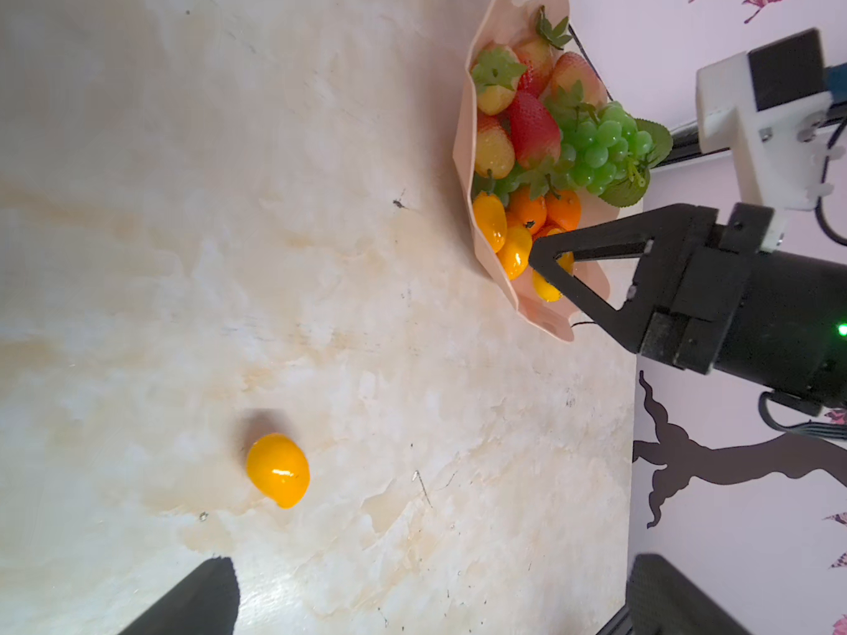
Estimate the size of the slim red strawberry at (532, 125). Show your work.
Real size ≈ 5.0 cm
Edges: (525, 92), (541, 161)
Apparent size = √((541 - 525)² + (161 - 92)²) = 71 px
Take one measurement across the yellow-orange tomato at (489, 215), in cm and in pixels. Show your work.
Real size ≈ 3.6 cm
Edges: (479, 194), (503, 243)
Apparent size = √((503 - 479)² + (243 - 194)²) = 55 px
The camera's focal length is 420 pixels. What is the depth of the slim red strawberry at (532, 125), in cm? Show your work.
Distance = focal length · real size / apparent size = 420 · 5.0 / 71 = 29.6 cm
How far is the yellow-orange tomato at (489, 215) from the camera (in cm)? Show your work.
Distance = focal length · real size / apparent size = 420 · 3.6 / 55 = 27.5 cm
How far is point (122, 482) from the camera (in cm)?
16.9
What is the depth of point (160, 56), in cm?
17.7
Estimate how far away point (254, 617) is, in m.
0.21
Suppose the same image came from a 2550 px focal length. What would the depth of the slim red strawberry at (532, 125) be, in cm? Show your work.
Distance = focal length · real size / apparent size = 2550 · 5.0 / 71 = 179.6 cm
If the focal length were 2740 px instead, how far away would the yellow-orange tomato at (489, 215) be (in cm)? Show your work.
Distance = focal length · real size / apparent size = 2740 · 3.6 / 55 = 179.3 cm
